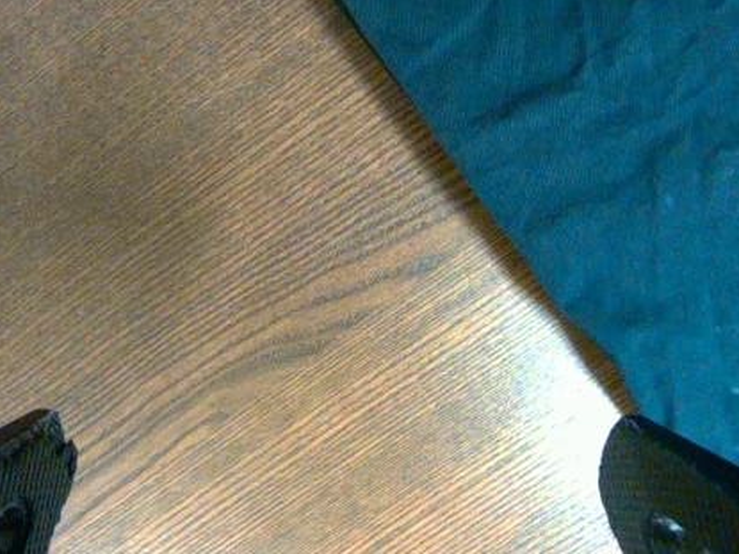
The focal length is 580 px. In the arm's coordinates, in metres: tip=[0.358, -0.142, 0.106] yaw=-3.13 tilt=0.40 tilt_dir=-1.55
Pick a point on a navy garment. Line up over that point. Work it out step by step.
Navy garment: pixel (647, 63)
Where the gripper would land: (337, 317)
Gap right in the image ≈ 0.100 m
Gap up in the image ≈ 0.087 m
Image right, in the arm's axes = (cos(yaw), sin(yaw)) = (cos(-3.13), sin(-3.13)) = (-1.000, -0.012)
Image up, in the arm's axes = (-sin(yaw), cos(yaw)) = (0.012, -1.000)
Move = gap right · image right + gap up · image up = 0.100 · (-1.000, -0.012) + 0.087 · (0.012, -1.000) = (-0.099, -0.088) m
Target = tip + move = (0.358, -0.142) + (-0.099, -0.088) = (0.259, -0.230) m
Length of the move = √((-0.099)² + (-0.088)²) = 0.132 m
Lined up before moving (within 0.02 m)? 0.132 ≥ 0.02, so no
